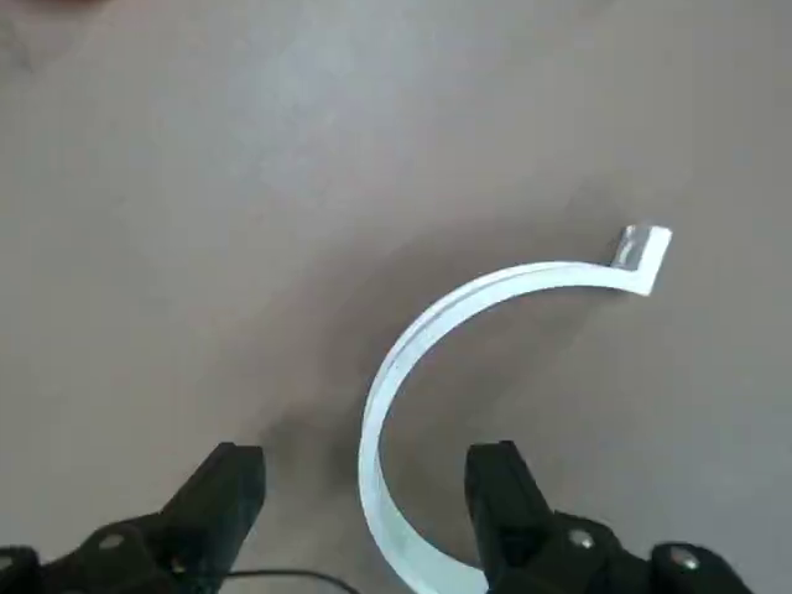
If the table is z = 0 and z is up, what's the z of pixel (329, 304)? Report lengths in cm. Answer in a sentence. Measured up from the table, pixel (329, 304) is at 0.0 cm.
